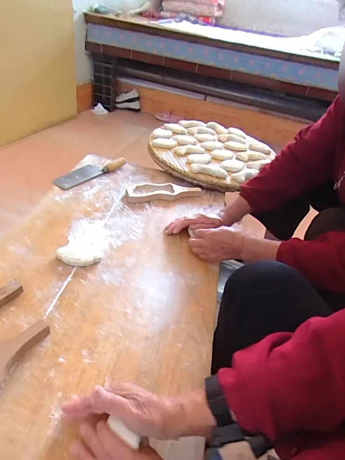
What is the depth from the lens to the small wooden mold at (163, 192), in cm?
93.5
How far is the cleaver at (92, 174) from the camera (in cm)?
98.7
